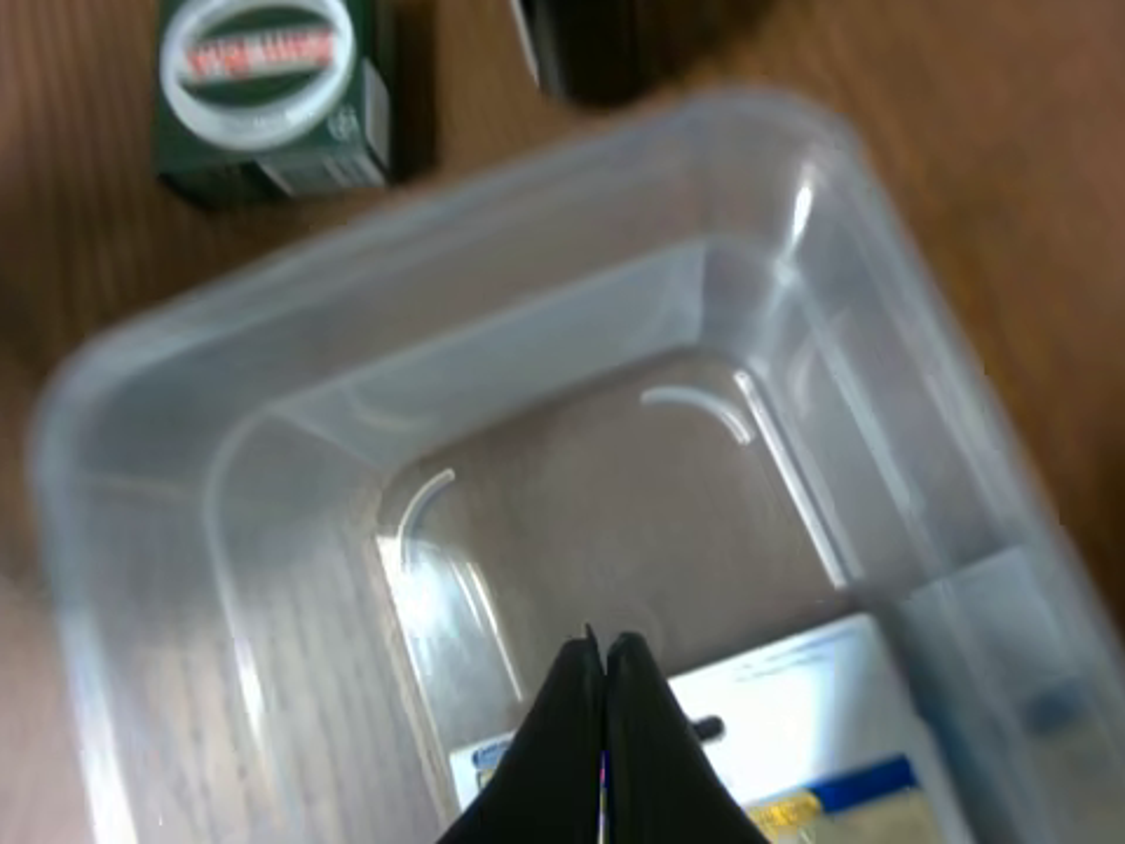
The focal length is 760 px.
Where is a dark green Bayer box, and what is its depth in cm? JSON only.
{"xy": [273, 66], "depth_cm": 20.4}
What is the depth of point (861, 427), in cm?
19.6
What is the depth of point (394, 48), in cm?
23.1
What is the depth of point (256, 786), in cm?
19.4
